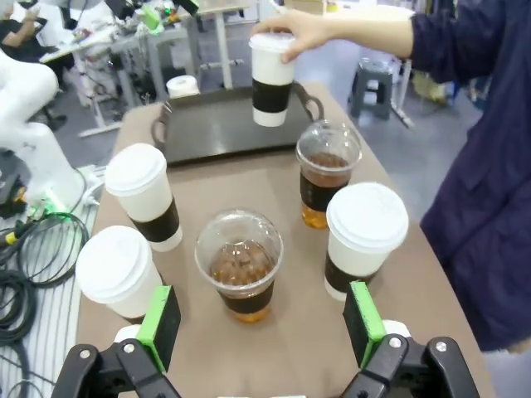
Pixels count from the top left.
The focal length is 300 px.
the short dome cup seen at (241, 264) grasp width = 8.3 centimetres
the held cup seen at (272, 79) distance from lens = 48.5 centimetres
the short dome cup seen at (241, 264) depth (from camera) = 28.2 centimetres
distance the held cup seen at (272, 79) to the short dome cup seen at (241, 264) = 34.2 centimetres
